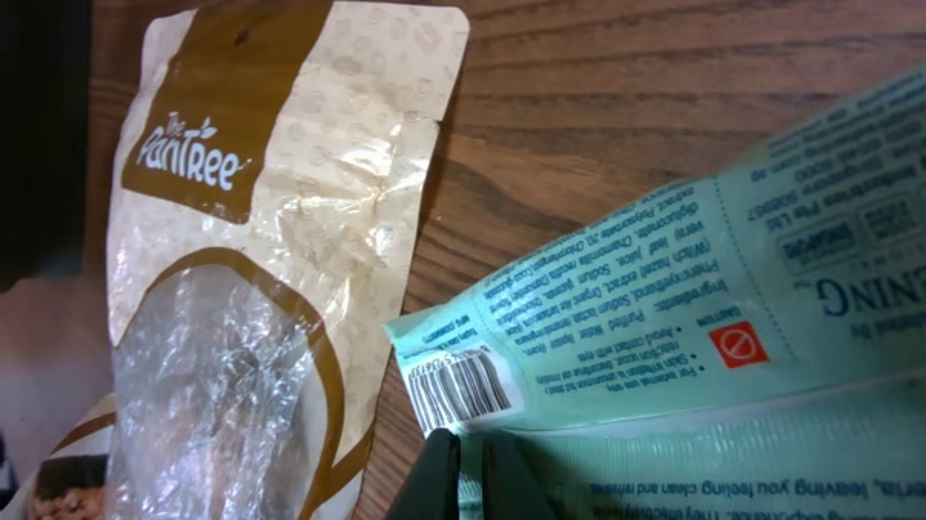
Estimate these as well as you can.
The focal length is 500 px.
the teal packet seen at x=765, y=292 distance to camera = 6.8 cm
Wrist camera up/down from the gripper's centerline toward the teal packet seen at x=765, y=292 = Up
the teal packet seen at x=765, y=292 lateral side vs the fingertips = Right
